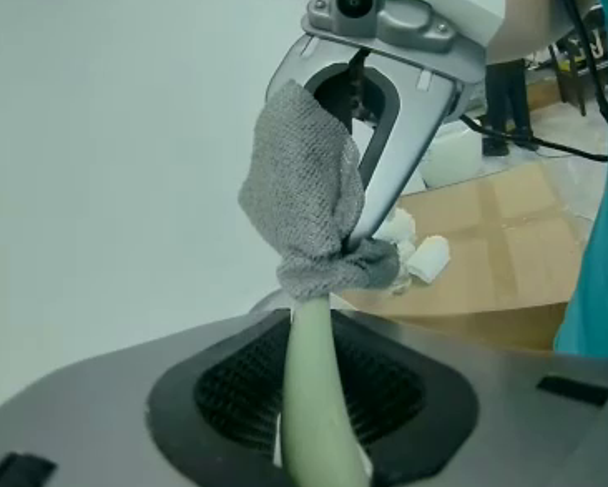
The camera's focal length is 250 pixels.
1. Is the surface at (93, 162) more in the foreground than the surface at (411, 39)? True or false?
false
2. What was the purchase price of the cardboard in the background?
The photo does not show what the cardboard cost, so its price cannot be determined.
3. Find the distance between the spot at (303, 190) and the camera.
10.1 cm
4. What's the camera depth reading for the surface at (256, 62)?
75.4 cm
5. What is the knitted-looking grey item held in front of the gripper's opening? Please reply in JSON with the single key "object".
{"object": "grey textile item"}
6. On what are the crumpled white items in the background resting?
The crumpled white items are resting on the flattened brown material on the floor.
